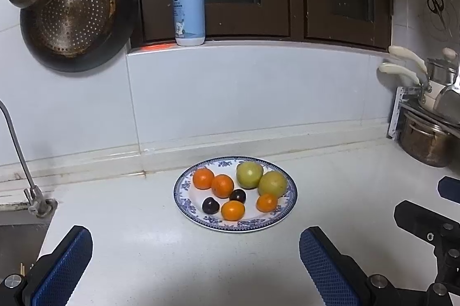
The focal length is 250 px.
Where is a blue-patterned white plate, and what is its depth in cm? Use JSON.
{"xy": [188, 197], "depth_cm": 43.5}
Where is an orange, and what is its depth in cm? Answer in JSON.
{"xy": [222, 184], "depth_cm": 41.9}
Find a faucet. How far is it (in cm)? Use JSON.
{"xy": [40, 208], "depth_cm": 42.6}
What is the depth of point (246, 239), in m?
0.351
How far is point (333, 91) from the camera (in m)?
0.533
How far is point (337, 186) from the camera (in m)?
0.441
